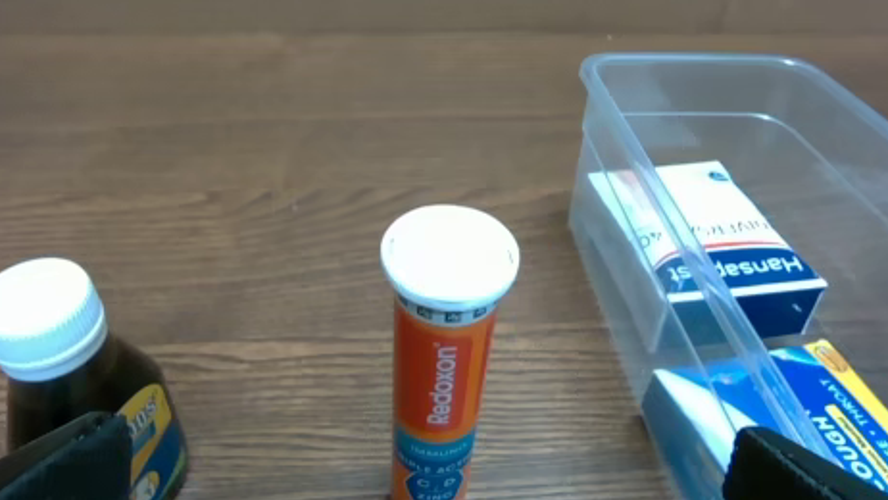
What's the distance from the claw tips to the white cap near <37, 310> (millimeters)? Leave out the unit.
125
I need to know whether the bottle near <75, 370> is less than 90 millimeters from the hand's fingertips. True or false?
False.
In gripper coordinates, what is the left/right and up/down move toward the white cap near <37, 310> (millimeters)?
left: 104; down: 20
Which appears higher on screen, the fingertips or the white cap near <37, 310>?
The white cap near <37, 310>.
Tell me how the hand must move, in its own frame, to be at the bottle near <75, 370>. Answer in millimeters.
left: 99; down: 41; forward: 68
